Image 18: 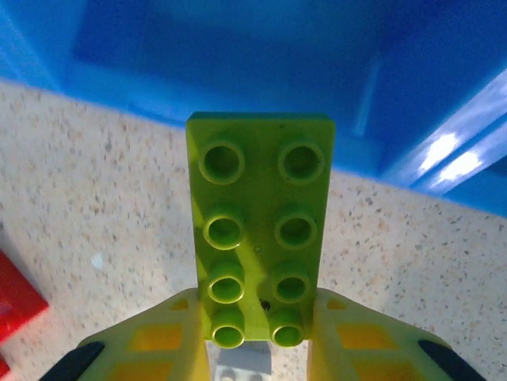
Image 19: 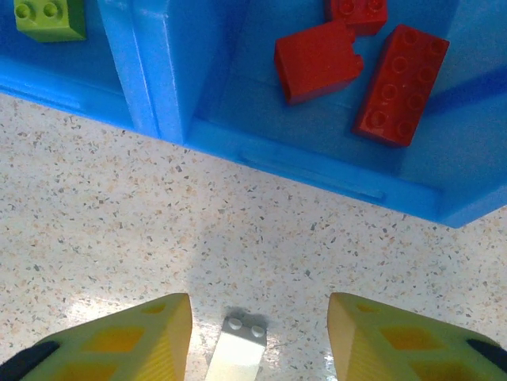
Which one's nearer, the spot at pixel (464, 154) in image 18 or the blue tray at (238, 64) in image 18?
Between the spot at pixel (464, 154) in image 18 and the blue tray at (238, 64) in image 18, the one more in the foreground is the spot at pixel (464, 154) in image 18.
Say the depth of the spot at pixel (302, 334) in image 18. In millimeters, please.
The spot at pixel (302, 334) in image 18 is at a depth of 84 millimeters.
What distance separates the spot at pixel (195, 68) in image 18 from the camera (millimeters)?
The camera sees the spot at pixel (195, 68) in image 18 at a depth of 168 millimeters.
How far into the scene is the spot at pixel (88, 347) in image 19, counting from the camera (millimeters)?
The spot at pixel (88, 347) in image 19 lies at roughly 64 millimeters from the camera.
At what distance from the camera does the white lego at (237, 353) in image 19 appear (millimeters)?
Relative to the camera, the white lego at (237, 353) in image 19 sits at a depth of 200 millimeters.
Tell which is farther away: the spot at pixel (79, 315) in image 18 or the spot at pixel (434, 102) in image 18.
Checking the spot at pixel (79, 315) in image 18 against the spot at pixel (434, 102) in image 18, the farther from the camera turns out to be the spot at pixel (79, 315) in image 18.
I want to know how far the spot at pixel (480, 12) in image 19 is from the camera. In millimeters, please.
The spot at pixel (480, 12) in image 19 has a depth from the camera of 165 millimeters.
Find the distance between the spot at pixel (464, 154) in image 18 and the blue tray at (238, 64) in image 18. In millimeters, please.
The distance separating the spot at pixel (464, 154) in image 18 and the blue tray at (238, 64) in image 18 is roughly 118 millimeters.
